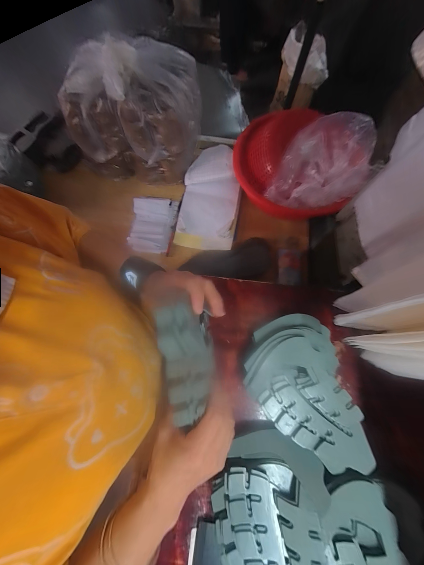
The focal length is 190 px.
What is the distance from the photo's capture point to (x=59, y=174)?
28.39 inches

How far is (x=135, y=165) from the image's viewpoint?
65.2 centimetres

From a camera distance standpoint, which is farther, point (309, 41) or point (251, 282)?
point (309, 41)

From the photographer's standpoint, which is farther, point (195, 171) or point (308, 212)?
point (195, 171)

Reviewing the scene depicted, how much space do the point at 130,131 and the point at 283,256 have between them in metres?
0.605

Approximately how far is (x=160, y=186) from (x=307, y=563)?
904mm

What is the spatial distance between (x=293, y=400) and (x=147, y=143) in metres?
0.747

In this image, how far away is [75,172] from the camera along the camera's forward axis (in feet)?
2.393

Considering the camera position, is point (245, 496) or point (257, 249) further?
point (257, 249)

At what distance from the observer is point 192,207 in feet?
2.200

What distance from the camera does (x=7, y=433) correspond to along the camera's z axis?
13.4 cm

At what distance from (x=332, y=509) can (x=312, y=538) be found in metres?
0.046

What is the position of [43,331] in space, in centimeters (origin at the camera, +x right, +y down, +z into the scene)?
(-15.0, 4.3, 17.0)

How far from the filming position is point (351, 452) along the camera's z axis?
271 mm

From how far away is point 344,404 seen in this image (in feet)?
0.940

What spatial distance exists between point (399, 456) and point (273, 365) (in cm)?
23.8

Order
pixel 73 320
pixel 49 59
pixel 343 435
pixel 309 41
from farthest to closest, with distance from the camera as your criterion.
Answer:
1. pixel 309 41
2. pixel 49 59
3. pixel 343 435
4. pixel 73 320

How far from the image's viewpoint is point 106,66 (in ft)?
1.538

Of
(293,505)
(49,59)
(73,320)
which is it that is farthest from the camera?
(49,59)

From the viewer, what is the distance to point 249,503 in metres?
0.252

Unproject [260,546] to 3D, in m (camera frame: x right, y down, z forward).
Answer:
(0.060, 0.325, 0.236)

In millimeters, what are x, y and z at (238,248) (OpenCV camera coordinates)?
(86, -109, 616)

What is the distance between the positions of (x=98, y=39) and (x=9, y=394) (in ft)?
2.797
